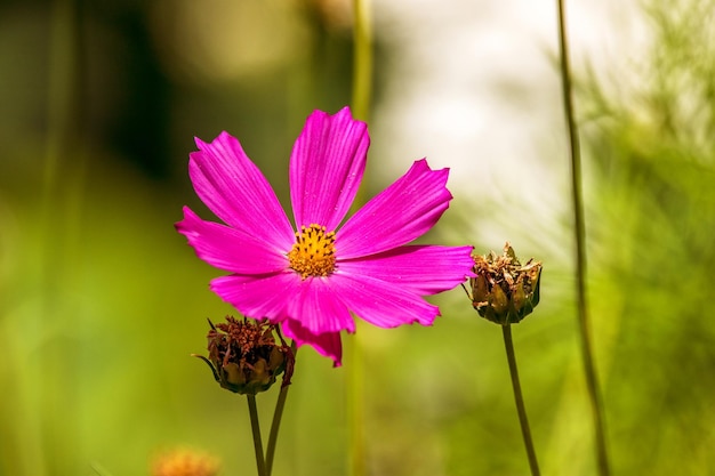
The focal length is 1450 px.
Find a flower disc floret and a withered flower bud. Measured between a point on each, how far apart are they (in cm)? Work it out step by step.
Flower disc floret: pixel (313, 251), depth ≈ 36.1 cm
Withered flower bud: pixel (248, 355), depth ≈ 34.3 cm
Difference in the image plane ≈ 2.9 cm
Depth difference = 36.1 - 34.3 = 1.8 cm
Total distance = sqrt(difference in the image plane^2 + depth difference^2) = sqrt(2.9^2 + 1.8^2) = 3.4 cm
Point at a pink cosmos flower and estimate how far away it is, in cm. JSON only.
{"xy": [320, 242], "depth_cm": 36.5}
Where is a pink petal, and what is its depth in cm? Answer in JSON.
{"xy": [416, 267], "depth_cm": 34.1}
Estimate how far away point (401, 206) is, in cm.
35.7
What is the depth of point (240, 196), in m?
0.35
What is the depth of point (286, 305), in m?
0.32
